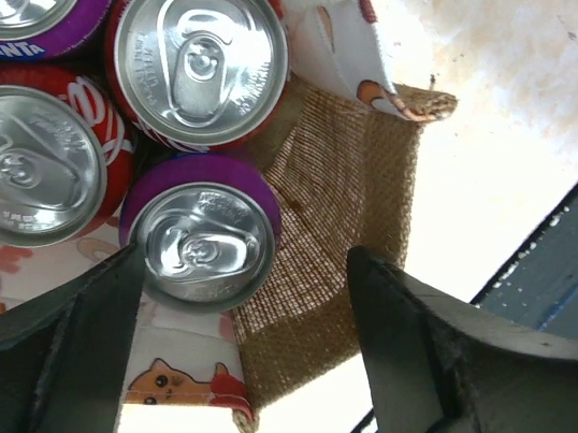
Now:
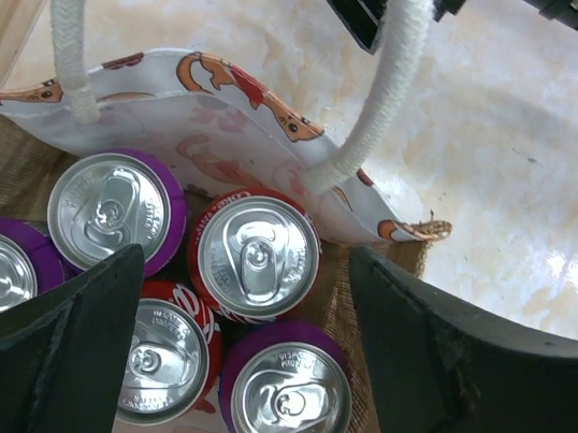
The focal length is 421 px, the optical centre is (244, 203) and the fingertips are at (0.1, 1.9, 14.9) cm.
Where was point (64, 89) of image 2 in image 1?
out of view
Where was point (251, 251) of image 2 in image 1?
[194, 50]
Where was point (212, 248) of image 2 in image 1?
[139, 33]
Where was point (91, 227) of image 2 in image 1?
out of view
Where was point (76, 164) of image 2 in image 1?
out of view
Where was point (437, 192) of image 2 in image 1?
[454, 51]
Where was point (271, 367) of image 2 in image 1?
[186, 207]
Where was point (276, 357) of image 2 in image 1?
[196, 196]
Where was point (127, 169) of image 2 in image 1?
out of view
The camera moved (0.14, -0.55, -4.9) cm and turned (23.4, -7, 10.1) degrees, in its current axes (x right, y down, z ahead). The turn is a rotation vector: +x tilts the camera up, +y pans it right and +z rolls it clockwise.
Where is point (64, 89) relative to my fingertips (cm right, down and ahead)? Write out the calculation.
Same point in image 1: out of view, so can't triangulate
Depth ≈ 15.4 cm
Right of the camera = (x - centre x) × depth / focal length = (64 - 244) × 15.4 / 421 = -6.6 cm
Down from the camera = (y - centre y) × depth / focal length = (89 - 203) × 15.4 / 421 = -4.2 cm
From the fingertips = (right, down, depth) - fingertips = (-6.6, -4.2, 15.4) - (0.1, 1.9, 14.9) = (-6.7, -6.1, 0.5) cm
Is that point where the fingertips would close? no
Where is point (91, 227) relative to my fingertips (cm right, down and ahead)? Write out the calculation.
Same point in image 1: out of view, so can't triangulate
Depth ≈ 18.6 cm
Right of the camera = (x - centre x) × depth / focal length = (91 - 244) × 18.6 / 421 = -6.8 cm
Down from the camera = (y - centre y) × depth / focal length = (227 - 203) × 18.6 / 421 = 1.1 cm
From the fingertips = (right, down, depth) - fingertips = (-6.8, 1.1, 18.6) - (0.1, 1.9, 14.9) = (-6.9, -0.8, 3.7) cm
Is that point where the fingertips would close? no
